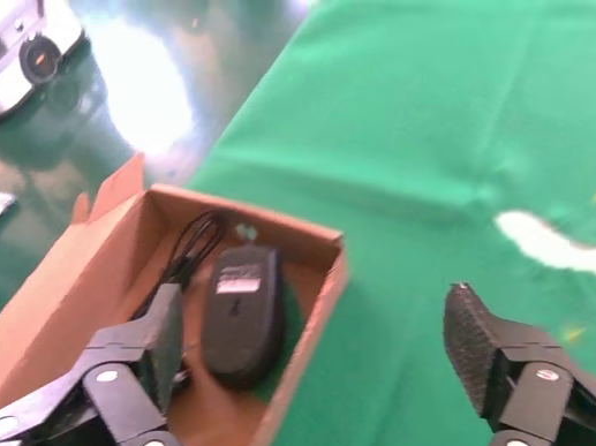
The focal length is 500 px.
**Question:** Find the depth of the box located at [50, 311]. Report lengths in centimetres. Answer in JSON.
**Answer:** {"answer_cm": 37.5}

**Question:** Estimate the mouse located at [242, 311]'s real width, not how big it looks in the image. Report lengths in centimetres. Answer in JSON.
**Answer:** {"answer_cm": 5.6}

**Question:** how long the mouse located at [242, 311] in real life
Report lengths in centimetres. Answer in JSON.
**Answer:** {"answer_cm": 10.3}

